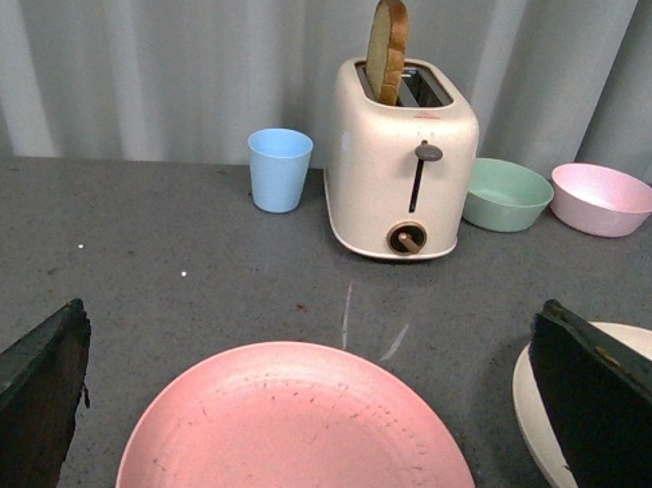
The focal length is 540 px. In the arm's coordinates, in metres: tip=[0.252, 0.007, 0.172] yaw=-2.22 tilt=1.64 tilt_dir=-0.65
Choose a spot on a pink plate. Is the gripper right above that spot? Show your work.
Pink plate: pixel (294, 440)
Spot straight below the gripper: below the picture
Error right in the picture ≈ 0.024 m
Error up in the picture ≈ 0.194 m
Picture right, in the arm's axes = (cos(yaw), sin(yaw)) = (cos(-2.22), sin(-2.22)) = (-0.605, -0.797)
Picture up, in the arm's axes = (-sin(yaw), cos(yaw)) = (0.797, -0.605)
Move = error right · picture right + error up · picture up = 0.024 · (-0.605, -0.797) + 0.194 · (0.797, -0.605) = (0.140, -0.136) m
Goal = tip + move = (0.252, 0.007) + (0.140, -0.136) = (0.392, -0.129) m
Distance to move = √(0.140² + (-0.136)²) = 0.195 m
Lined up (within 0.02 m)? 0.195 ≥ 0.02, so no
